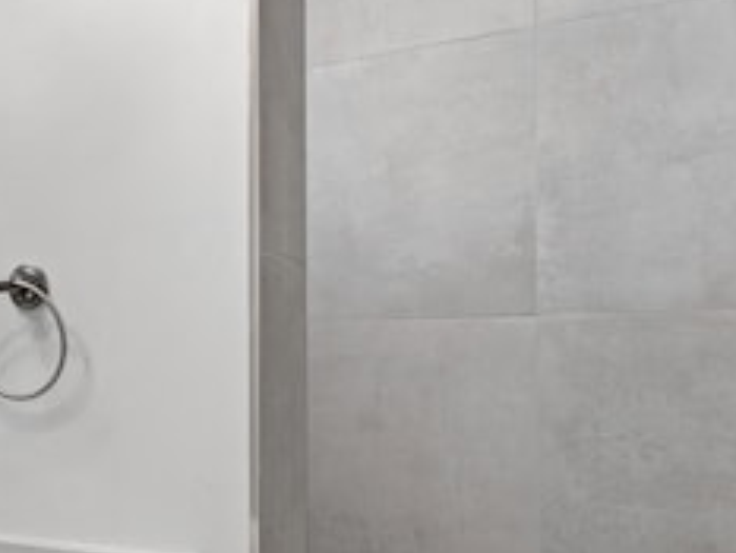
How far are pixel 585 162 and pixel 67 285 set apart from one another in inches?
58.2

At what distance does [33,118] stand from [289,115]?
0.36m

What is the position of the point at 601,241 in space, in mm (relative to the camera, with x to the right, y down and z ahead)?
(504, -65, 2403)

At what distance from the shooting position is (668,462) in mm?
2303

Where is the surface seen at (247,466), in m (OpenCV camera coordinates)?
(-0.15, 0.24, 1.18)

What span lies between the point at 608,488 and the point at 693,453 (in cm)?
19

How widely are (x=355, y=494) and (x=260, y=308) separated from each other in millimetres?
1424

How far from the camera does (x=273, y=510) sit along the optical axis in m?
1.25

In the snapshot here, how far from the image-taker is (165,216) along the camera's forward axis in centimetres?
125

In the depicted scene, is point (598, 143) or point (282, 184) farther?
point (598, 143)

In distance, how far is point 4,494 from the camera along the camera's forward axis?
1271mm

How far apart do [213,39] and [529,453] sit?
4.84 feet

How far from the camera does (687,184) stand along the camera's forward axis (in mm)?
2356

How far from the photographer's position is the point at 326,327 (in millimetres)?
2596

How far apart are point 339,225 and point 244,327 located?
1.43 meters

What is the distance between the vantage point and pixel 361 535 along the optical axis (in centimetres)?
252

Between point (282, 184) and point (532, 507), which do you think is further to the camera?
point (532, 507)

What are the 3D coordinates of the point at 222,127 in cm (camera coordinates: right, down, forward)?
(-19, -19, 123)

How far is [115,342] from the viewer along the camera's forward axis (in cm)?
125

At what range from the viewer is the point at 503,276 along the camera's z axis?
2469mm

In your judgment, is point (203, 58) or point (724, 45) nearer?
point (203, 58)
